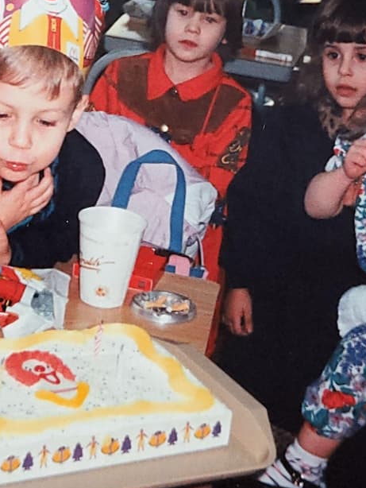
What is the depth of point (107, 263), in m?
1.286
